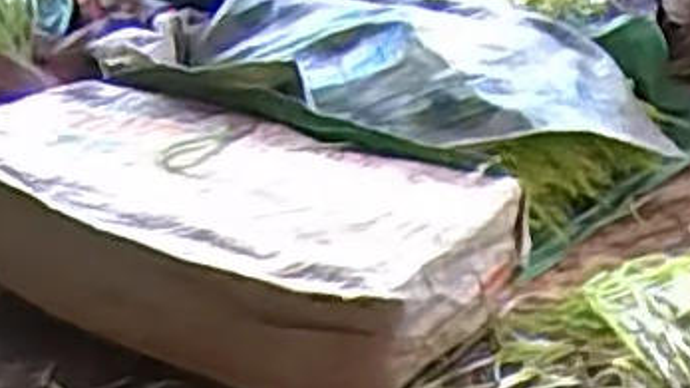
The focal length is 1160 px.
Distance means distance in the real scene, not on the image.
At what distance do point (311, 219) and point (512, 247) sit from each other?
0.783 ft

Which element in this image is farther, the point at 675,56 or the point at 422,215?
the point at 675,56

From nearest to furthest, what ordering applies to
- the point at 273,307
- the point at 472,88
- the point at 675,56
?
the point at 273,307 < the point at 472,88 < the point at 675,56

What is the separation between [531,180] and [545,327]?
29.6 centimetres

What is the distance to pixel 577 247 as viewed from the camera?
1.572 m

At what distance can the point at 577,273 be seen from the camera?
58.60 inches

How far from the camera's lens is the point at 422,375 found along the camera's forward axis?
3.897 ft

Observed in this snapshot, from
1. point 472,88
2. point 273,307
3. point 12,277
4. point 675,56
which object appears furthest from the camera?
point 675,56

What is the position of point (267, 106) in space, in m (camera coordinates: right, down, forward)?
(-0.104, -0.117, 1.557)

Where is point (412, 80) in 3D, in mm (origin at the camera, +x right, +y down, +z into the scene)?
(93, -156, 1596)

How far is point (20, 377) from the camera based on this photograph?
127.4 cm

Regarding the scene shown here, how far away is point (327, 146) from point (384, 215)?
231mm

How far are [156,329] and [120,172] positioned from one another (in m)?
0.215

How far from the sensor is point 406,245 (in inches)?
48.08

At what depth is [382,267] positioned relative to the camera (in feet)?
3.877

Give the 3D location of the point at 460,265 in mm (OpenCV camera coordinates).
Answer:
(123, 76, 1232)

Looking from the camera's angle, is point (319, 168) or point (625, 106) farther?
point (625, 106)

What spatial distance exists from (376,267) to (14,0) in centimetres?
109.4

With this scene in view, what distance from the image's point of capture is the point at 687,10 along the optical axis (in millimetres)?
2118

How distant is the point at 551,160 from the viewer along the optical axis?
5.186 feet

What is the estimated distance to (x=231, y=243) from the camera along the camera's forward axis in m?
1.226

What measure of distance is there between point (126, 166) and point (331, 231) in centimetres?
30.0

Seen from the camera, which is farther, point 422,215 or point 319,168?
point 319,168
